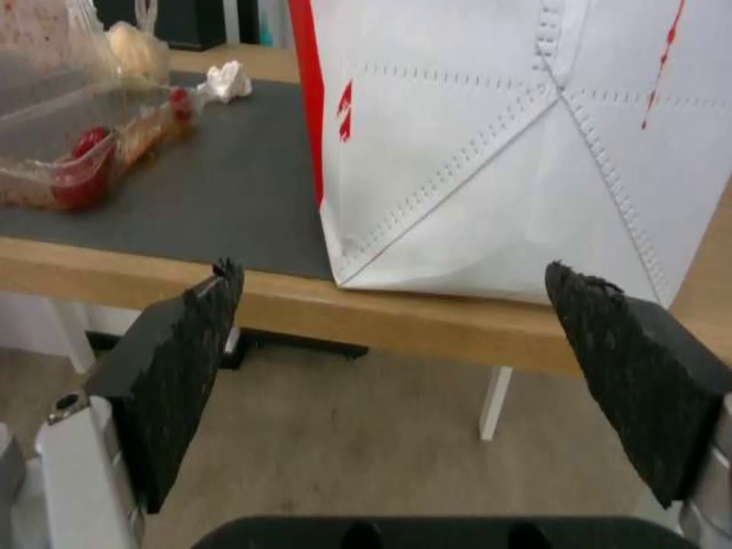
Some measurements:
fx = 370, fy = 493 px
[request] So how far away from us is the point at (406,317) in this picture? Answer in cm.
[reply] 21.3
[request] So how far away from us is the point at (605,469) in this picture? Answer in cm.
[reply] 115.5
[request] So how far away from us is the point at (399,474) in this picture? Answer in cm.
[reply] 108.9
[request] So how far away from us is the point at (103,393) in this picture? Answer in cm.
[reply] 6.8
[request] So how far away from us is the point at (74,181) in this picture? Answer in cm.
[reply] 24.7
